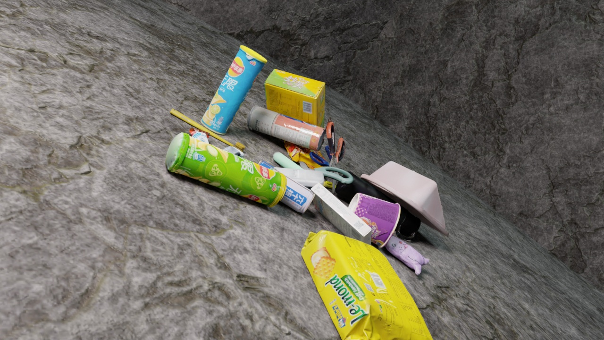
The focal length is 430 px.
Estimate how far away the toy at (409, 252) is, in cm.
99.1
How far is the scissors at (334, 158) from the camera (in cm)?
119.4
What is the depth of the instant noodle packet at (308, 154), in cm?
125.6
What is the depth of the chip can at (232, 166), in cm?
79.1
